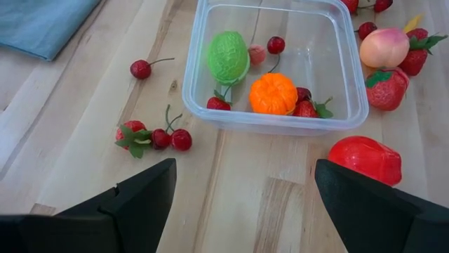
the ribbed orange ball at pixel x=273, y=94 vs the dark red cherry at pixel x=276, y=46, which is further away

the dark red cherry

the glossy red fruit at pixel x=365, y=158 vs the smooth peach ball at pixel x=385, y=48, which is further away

the smooth peach ball

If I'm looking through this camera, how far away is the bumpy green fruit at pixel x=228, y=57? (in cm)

24 centimeters

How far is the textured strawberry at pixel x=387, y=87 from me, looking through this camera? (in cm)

26 centimeters

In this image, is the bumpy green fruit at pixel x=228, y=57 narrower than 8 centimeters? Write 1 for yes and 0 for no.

1

